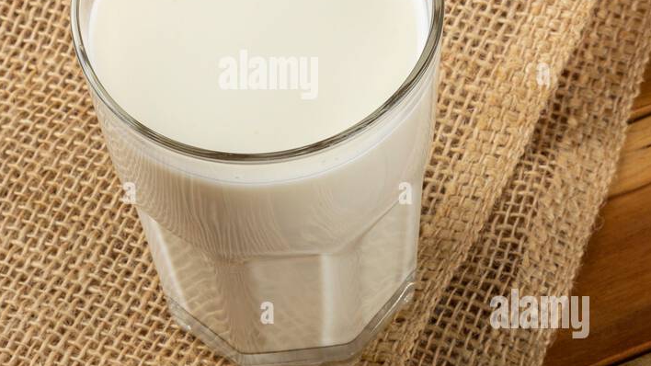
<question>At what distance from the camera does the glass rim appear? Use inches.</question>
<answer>~17.0 inches.</answer>
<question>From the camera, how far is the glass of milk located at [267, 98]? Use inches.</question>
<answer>~17.6 inches.</answer>
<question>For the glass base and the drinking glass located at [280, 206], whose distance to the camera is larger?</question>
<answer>The glass base.</answer>
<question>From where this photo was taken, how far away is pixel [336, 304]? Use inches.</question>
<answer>~20.1 inches.</answer>
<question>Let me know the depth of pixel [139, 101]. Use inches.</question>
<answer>~17.9 inches.</answer>
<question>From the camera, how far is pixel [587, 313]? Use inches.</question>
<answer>~20.9 inches.</answer>
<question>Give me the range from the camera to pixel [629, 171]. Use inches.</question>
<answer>~21.6 inches.</answer>
